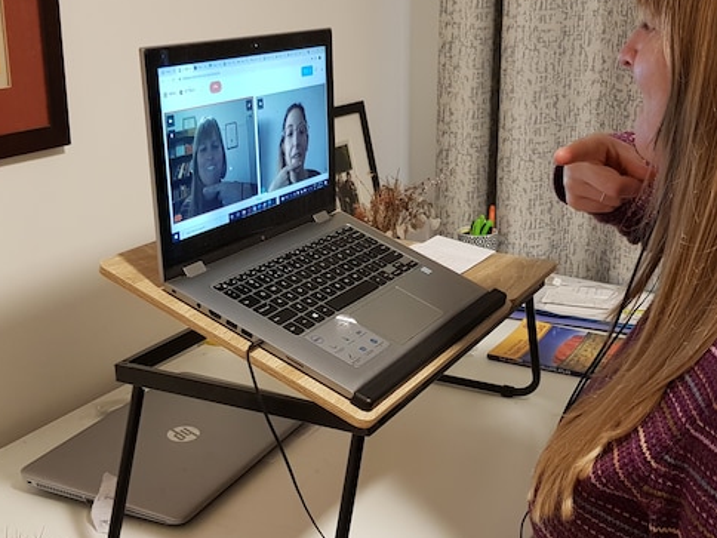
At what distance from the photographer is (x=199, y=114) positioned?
3.15 ft

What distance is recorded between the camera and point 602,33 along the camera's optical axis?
5.59 feet

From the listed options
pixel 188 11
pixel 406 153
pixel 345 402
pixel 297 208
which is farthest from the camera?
pixel 406 153

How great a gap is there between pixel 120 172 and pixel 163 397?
1.06 ft

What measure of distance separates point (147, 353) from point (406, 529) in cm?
34

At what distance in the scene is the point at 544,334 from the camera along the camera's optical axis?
154cm

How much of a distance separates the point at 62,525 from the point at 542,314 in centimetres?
87

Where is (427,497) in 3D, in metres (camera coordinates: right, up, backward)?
(0.08, -0.26, -1.10)

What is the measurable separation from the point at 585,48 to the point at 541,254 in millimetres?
402

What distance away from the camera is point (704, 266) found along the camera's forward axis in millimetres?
755

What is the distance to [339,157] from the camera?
1726mm

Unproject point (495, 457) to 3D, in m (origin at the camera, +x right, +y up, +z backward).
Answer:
(0.17, -0.24, -1.17)

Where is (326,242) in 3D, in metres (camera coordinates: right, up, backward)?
(-0.04, 0.03, -1.12)

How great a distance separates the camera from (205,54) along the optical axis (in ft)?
3.12

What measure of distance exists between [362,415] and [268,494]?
325 millimetres

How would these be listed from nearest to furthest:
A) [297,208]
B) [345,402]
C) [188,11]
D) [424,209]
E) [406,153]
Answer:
[345,402]
[297,208]
[188,11]
[424,209]
[406,153]

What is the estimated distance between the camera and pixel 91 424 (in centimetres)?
127

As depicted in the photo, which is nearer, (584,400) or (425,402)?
(584,400)

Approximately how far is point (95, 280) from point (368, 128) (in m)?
0.69

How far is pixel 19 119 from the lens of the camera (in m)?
1.18

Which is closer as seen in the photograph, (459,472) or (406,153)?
(459,472)

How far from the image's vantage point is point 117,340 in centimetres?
139
